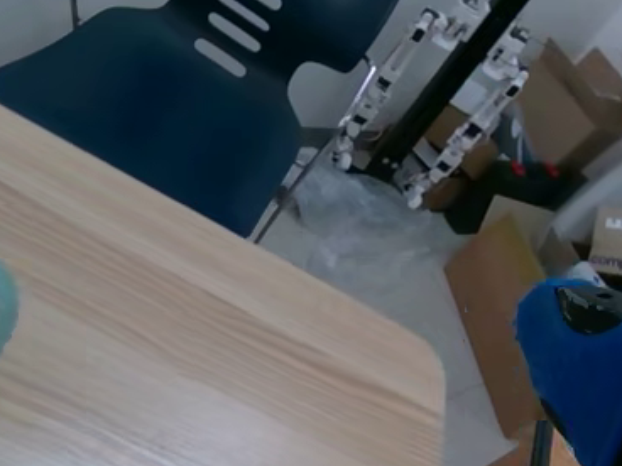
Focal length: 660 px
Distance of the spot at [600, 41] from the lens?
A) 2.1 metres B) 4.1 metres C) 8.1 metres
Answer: A) 2.1 metres
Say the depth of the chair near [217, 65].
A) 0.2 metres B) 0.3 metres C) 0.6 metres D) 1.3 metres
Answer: D) 1.3 metres
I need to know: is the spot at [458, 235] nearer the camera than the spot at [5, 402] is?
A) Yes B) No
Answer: B) No
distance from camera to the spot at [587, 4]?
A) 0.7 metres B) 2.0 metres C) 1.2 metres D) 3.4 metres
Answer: B) 2.0 metres
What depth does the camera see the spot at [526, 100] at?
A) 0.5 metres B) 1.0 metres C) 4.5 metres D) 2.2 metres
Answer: D) 2.2 metres
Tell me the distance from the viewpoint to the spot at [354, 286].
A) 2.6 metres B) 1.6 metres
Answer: B) 1.6 metres
